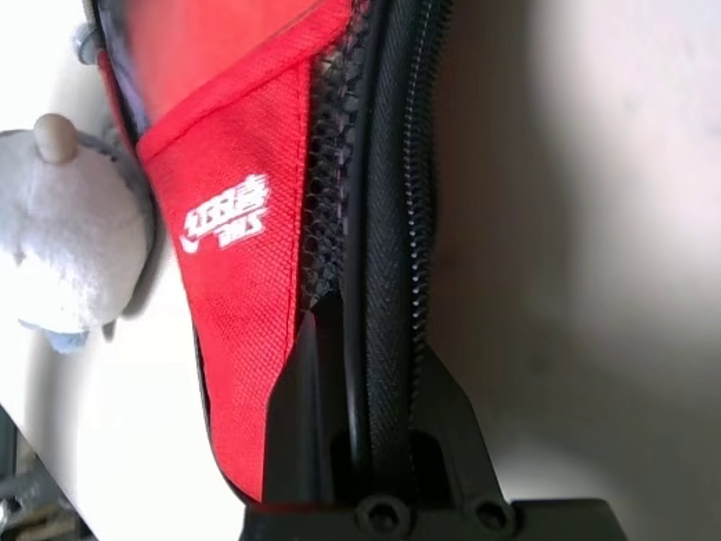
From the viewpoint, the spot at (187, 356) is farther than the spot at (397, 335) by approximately 15 centimeters.
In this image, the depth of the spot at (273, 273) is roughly 14 centimeters.
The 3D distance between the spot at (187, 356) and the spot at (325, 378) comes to 17 centimeters.
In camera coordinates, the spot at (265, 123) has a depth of 15 centimeters.
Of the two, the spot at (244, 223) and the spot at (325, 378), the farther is the spot at (244, 223).
